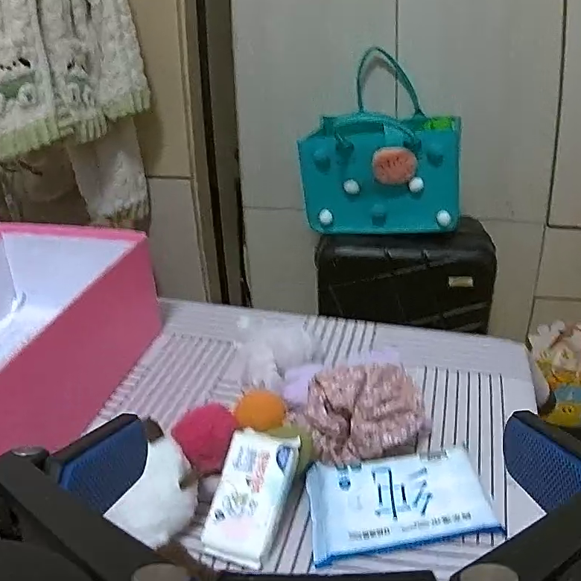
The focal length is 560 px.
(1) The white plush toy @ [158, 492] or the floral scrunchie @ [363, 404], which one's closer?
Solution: white plush toy
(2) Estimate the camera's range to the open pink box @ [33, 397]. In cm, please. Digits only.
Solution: 35.9
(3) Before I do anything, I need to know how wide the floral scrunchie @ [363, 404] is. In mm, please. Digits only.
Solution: 94
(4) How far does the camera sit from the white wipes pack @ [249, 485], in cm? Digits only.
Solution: 33.6
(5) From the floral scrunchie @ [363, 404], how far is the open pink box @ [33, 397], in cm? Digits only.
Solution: 24.0
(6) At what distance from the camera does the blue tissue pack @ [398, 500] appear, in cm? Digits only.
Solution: 35.4
